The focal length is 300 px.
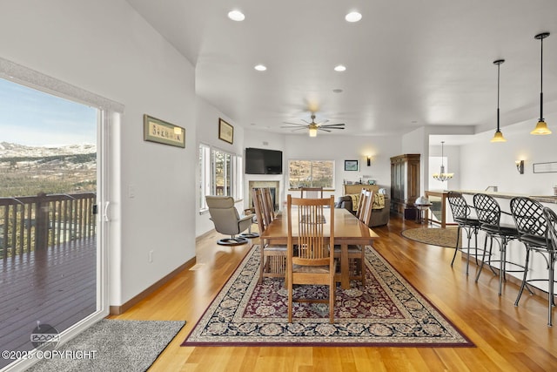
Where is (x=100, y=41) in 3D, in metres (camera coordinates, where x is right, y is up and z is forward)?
(-1.44, 1.17, 2.42)

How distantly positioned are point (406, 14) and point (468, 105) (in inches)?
171

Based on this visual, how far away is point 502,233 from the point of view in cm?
318

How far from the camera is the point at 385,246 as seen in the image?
17.4 ft

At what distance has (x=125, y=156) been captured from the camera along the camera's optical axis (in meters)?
2.76

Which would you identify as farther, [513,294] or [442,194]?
[442,194]

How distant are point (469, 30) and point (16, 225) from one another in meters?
4.17

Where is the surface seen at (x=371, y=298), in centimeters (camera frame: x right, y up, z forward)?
(94, -114, 304)

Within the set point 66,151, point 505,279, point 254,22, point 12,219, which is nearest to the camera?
point 12,219

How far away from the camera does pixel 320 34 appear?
3.19m

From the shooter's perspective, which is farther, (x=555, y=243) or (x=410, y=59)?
(x=410, y=59)

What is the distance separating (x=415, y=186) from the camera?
8.66 metres

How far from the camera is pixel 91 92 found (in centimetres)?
233

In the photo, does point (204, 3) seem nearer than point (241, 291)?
Yes

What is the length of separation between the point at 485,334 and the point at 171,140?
11.8ft

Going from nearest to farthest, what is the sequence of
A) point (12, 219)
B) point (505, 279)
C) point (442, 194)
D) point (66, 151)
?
point (12, 219) < point (66, 151) < point (505, 279) < point (442, 194)

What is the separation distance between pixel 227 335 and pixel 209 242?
3476 millimetres

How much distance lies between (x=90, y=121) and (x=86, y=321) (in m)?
1.63

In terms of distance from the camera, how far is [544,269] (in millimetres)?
3051

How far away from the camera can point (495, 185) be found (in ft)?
30.8

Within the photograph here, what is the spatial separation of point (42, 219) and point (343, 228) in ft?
8.16

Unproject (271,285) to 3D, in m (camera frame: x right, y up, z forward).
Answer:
(-0.08, -1.14, 3.43)

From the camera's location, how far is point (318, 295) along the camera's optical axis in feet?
10.2
